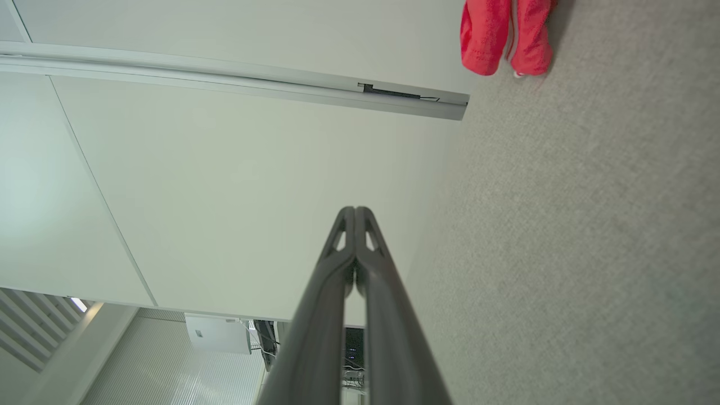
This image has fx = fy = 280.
Query: What's the depth of the spot at pixel x=214, y=96 in this frame? Tell me briefly.
Result: Roughly 66.9 centimeters from the viewpoint.
Query: what's the real distance the spot at pixel x=453, y=163 to the spot at pixel x=315, y=212
Tell me briefly.
Result: The distance is about 56.2 centimeters.
Query: In terms of depth, which comes first from the camera: the spot at pixel x=586, y=41 or the spot at pixel x=453, y=163? Tell me briefly.
Result: Pretty sure it's the spot at pixel x=586, y=41.
Query: Does the spot at pixel x=523, y=161 fall at a range of less than 54 centimeters from the camera?
Result: yes
Query: Report the depth value at the spot at pixel x=315, y=212. Tell me briefly.
Result: Close to 87.2 centimeters.
Query: What's the depth of the spot at pixel x=619, y=212 in this frame? Tell me briefly.
Result: 13.7 centimeters.
Query: Tell me the distance from the viewpoint to the spot at pixel x=554, y=159. Tell me briefly.
Result: Roughly 18.6 centimeters.
